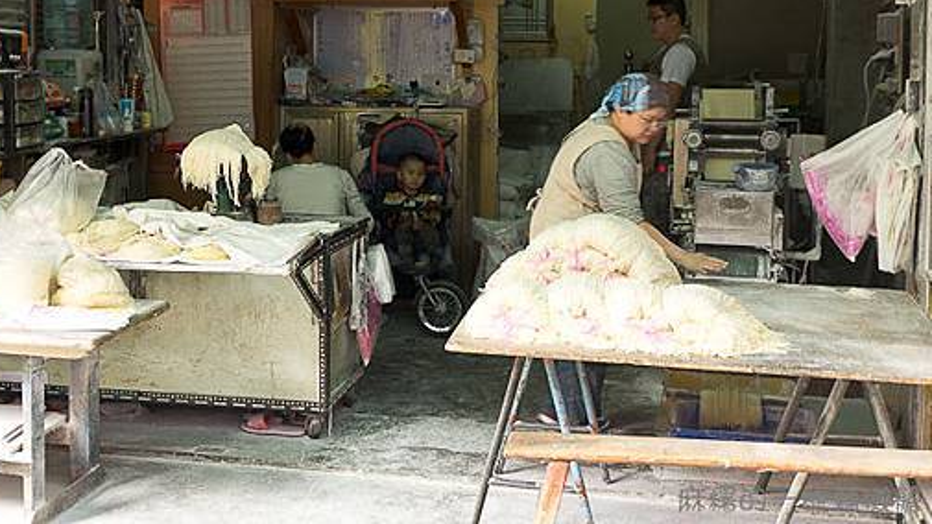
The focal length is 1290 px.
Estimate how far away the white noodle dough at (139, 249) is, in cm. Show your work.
Edge pixels: (107, 254), (177, 256)
Real size: about 31.8 cm
Size in the image = sqrt((177 - 107)^2 + (256 - 254)^2) = 70 px
Distance from the camera = focal length * real size / size in the image = 1290 * 31.8 / 70 = 586.0 cm
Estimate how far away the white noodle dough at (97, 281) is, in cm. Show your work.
Edge pixels: (51, 295), (134, 301)
Real size: about 34.5 cm
Size in the image = sqrt((134 - 51)^2 + (301 - 295)^2) = 83 px
Distance from the camera = focal length * real size / size in the image = 1290 * 34.5 / 83 = 536.2 cm
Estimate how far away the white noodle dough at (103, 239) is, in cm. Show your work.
Edge pixels: (79, 252), (129, 219)
Real size: about 27.8 cm
Size in the image = sqrt((129 - 79)^2 + (252 - 219)^2) = 60 px
Distance from the camera = focal length * real size / size in the image = 1290 * 27.8 / 60 = 597.7 cm
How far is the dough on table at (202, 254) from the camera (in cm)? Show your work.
Edge pixels: (180, 254), (227, 252)
Real size: about 21.0 cm
Size in the image = sqrt((227 - 180)^2 + (254 - 252)^2) = 47 px
Distance from the camera = focal length * real size / size in the image = 1290 * 21.0 / 47 = 576.4 cm
